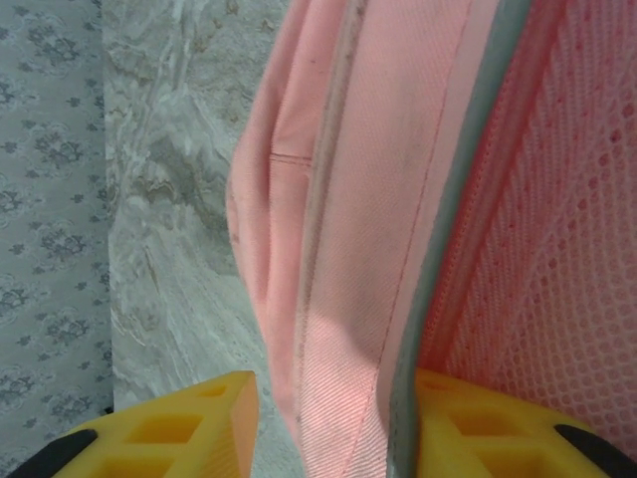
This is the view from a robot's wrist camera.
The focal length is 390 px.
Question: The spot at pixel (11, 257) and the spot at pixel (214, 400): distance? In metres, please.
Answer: 0.490

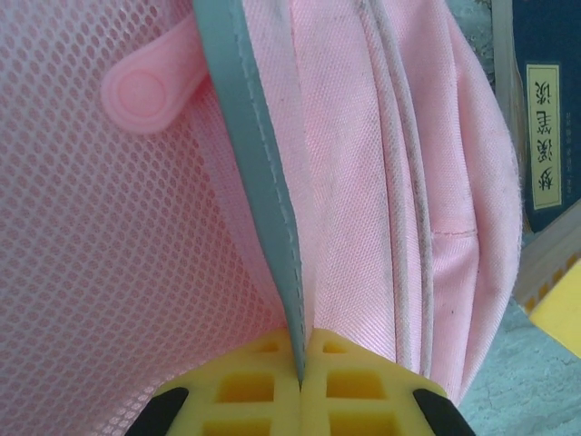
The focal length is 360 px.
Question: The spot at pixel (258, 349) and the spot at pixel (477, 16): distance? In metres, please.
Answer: 0.242

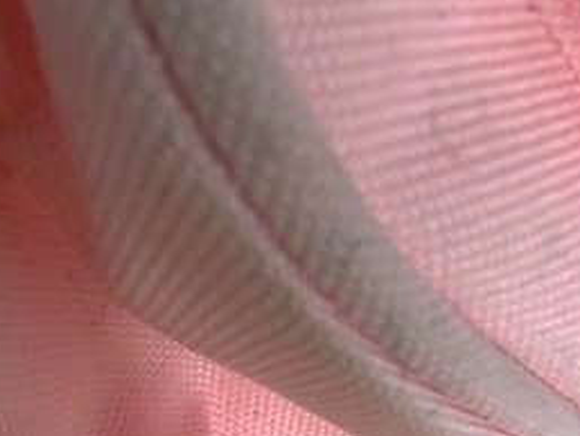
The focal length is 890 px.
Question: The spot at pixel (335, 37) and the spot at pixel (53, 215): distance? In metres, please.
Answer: 0.026

